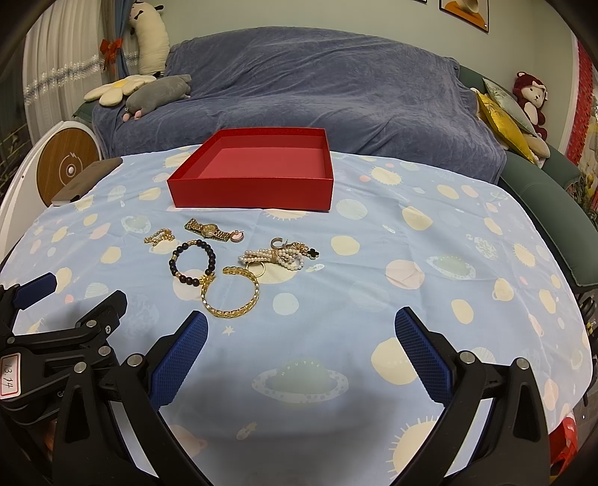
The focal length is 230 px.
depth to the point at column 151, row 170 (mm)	414
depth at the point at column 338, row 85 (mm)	1014
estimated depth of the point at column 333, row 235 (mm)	286
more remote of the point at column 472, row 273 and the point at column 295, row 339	point at column 472, row 273
